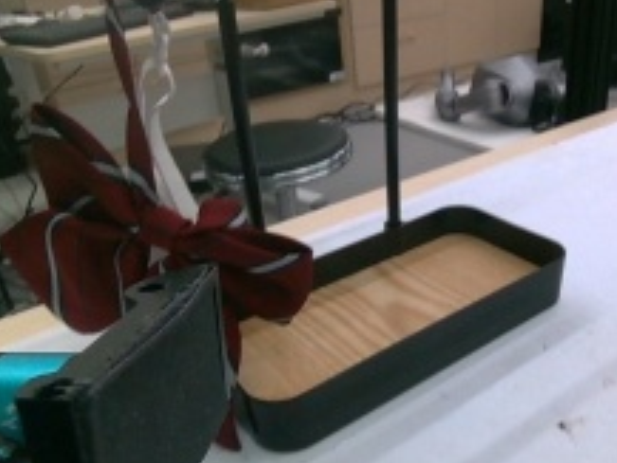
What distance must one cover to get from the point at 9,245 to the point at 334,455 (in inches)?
6.89

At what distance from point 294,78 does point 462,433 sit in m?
2.867

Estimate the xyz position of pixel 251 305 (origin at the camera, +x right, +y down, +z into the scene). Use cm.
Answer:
(-2.3, 3.2, 26.9)

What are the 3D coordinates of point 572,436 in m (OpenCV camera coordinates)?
(0.115, 0.089, 0.250)

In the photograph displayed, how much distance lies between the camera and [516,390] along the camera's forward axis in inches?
11.03

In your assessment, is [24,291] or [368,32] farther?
[368,32]

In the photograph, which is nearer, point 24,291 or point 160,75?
point 160,75

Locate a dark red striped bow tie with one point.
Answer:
[117,248]

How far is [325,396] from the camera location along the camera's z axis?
262 millimetres

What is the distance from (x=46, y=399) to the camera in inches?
2.60

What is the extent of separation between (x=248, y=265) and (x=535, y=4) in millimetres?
3815

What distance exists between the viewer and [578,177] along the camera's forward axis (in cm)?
49.8

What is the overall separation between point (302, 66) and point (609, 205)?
106.39 inches

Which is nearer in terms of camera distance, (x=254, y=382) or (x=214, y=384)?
(x=214, y=384)

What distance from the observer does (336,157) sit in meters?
1.289

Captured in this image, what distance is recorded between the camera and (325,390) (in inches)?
10.30

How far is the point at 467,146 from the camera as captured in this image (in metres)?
2.370

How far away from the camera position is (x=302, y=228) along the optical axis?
50.4 cm
